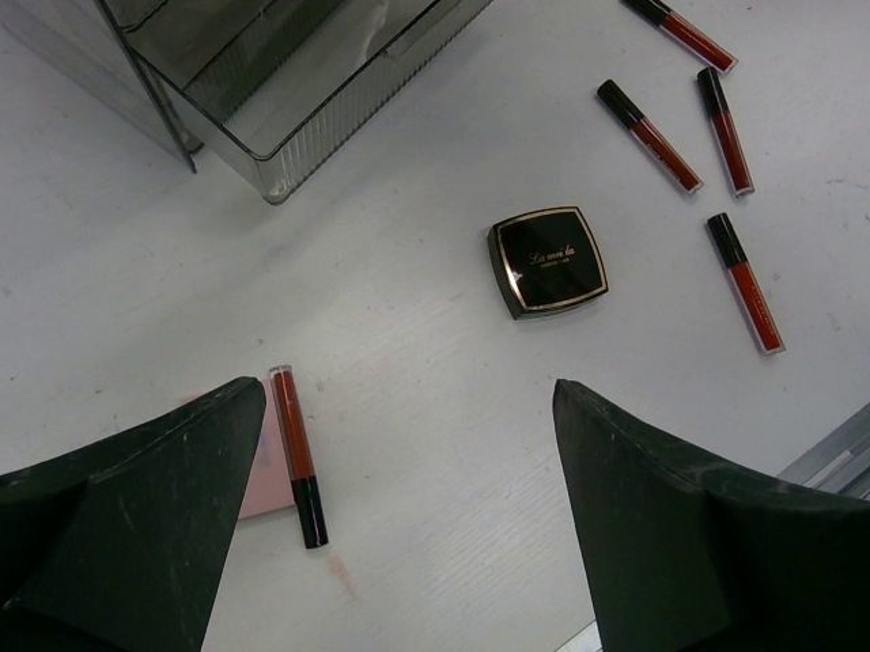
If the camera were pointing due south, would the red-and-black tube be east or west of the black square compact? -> East.
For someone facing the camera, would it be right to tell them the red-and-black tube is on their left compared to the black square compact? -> No.
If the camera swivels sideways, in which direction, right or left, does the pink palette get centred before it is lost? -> Left.
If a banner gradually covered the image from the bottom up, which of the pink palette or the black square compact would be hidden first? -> The pink palette.
